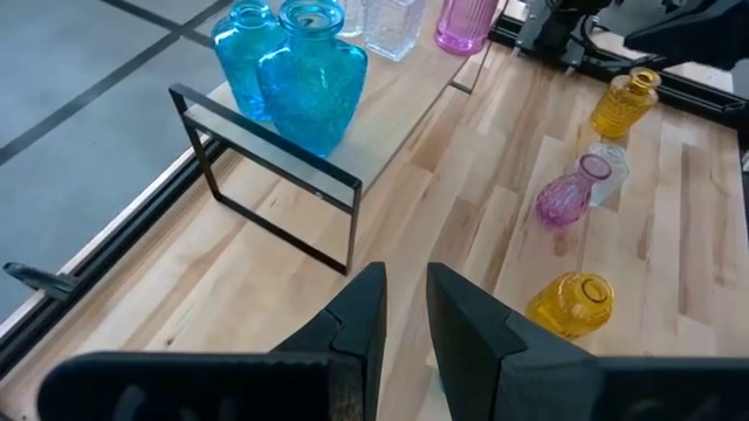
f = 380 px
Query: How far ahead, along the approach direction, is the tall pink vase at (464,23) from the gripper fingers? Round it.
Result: approximately 0.39 metres
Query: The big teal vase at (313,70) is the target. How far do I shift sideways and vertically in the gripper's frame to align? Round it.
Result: 0.06 metres left, 0.06 metres up
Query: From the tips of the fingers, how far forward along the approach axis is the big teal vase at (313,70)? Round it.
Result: approximately 0.20 metres
